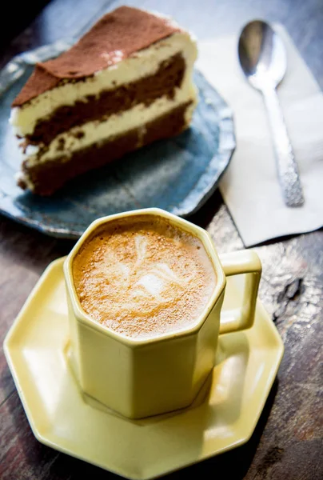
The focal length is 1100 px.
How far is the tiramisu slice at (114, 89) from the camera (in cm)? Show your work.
Opposite edges: (14, 133), (196, 46)
Real size across the view ≈ 16.1 cm
Size in pixels = √((196 - 14)² + (133 - 46)²) = 202 px
Distance = focal length · real size / size in pixels = 1100 · 16.1 / 202 = 87.7 cm
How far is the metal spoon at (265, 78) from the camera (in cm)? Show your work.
Opposite edges: (246, 23), (303, 202)
Real size across the view ≈ 15.8 cm
Size in pixels = √((303 - 246)² + (202 - 23)²) = 188 px
Distance = focal length · real size / size in pixels = 1100 · 15.8 / 188 = 92.4 cm
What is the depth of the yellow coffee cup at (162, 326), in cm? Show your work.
Opposite edges: (157, 209), (157, 415)
Real size across the view ≈ 13.0 cm
Size in pixels = 415 - 209 = 206 px
Distance = focal length · real size / size in pixels = 1100 · 13.0 / 206 = 69.4 cm
